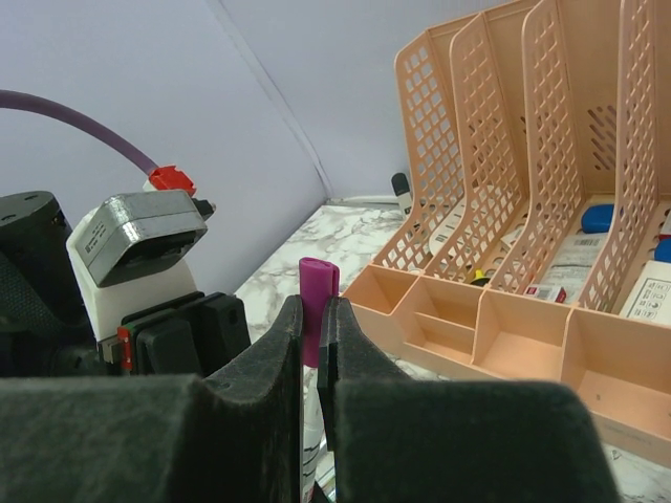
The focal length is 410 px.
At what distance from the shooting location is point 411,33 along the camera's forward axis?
555mm

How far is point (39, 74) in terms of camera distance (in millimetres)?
587

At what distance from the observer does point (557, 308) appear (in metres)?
0.35

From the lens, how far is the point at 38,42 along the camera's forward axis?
0.58 metres

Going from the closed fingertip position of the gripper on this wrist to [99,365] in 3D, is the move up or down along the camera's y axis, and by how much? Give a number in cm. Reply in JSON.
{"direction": "down", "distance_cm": 3.4}

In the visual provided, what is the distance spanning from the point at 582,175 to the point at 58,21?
762mm

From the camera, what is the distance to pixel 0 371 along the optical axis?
0.775 feet

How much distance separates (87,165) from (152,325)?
0.57m

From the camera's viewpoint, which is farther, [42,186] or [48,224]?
[42,186]

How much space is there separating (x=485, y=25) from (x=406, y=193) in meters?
0.28

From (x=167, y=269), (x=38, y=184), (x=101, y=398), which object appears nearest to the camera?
(x=101, y=398)

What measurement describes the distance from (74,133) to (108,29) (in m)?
0.17

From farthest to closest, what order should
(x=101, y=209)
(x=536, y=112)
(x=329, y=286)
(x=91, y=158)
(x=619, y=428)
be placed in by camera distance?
(x=91, y=158) → (x=536, y=112) → (x=619, y=428) → (x=101, y=209) → (x=329, y=286)

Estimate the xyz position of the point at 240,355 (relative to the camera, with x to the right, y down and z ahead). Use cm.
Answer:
(-2.1, 2.3, 9.1)

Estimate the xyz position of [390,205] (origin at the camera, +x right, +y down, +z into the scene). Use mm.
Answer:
(101, -90, 786)

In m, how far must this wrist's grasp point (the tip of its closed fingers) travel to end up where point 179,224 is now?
0.07

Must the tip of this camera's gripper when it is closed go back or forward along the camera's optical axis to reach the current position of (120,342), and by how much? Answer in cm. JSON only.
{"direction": "forward", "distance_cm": 3.3}

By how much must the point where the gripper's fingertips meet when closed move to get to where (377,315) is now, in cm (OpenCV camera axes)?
(5.1, 5.0, 30.6)

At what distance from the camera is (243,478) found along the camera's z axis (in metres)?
0.05

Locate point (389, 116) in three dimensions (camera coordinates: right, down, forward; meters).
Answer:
(0.087, -0.227, 0.685)

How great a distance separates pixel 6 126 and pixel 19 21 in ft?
0.47

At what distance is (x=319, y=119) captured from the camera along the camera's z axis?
31.63 inches

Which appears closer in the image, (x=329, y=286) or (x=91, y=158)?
(x=329, y=286)

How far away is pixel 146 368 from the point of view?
0.18 metres

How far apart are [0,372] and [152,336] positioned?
134 mm

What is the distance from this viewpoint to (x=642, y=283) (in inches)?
15.16
